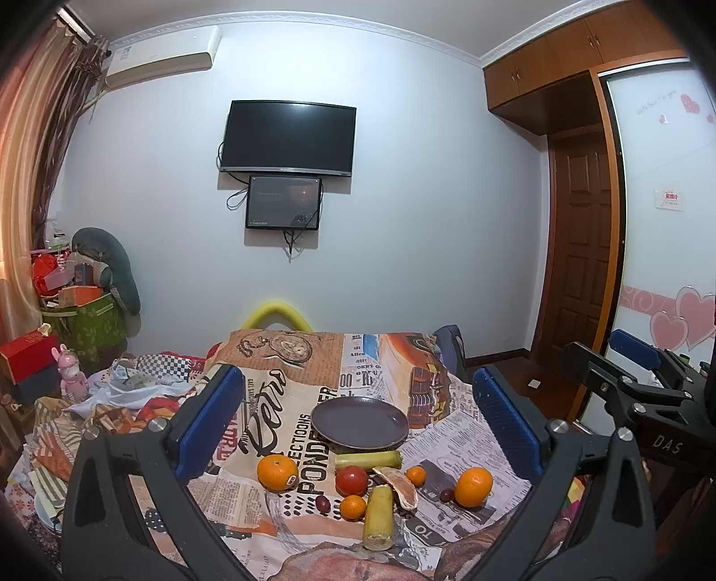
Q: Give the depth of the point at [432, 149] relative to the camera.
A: 158.6 centimeters
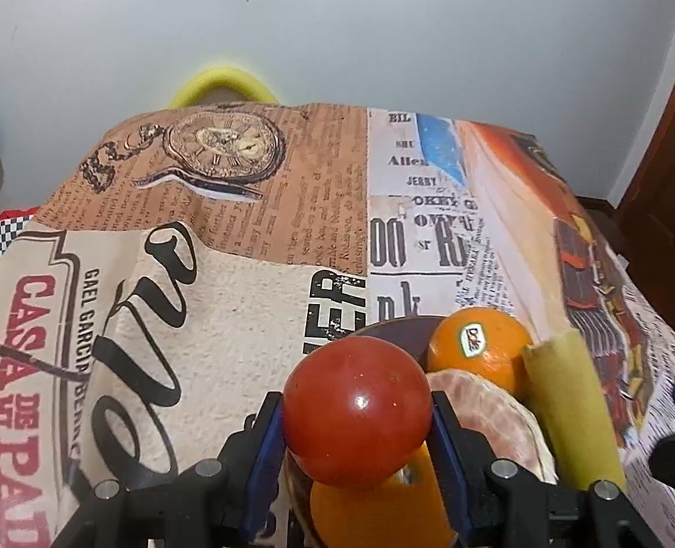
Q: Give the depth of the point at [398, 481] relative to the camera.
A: 11.2 centimeters
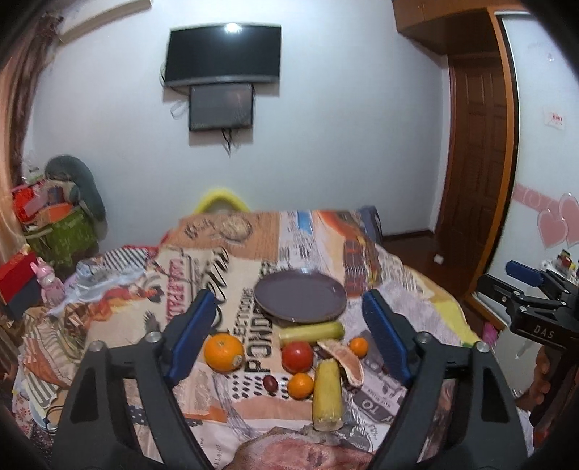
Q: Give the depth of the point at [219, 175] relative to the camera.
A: 135.8 centimeters
